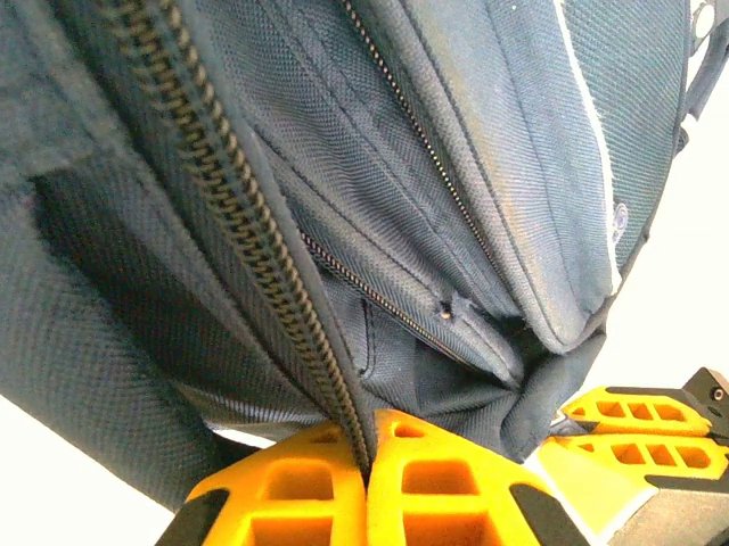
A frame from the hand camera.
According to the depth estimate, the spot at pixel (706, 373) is 0.20 m from the camera.
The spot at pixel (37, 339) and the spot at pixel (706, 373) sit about 0.24 m from each other.
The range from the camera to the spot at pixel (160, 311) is 0.07 m.
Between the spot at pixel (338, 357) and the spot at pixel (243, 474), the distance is 0.02 m.
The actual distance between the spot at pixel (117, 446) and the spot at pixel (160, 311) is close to 0.02 m.
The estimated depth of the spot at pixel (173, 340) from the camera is 0.08 m.
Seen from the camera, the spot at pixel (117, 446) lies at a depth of 0.07 m.
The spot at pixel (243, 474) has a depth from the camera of 0.07 m.
